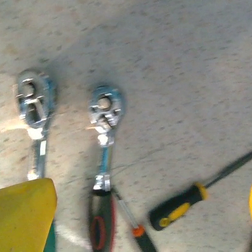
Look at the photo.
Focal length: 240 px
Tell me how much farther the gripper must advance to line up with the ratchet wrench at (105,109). 85 mm
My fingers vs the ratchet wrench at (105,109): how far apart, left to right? left 35 mm
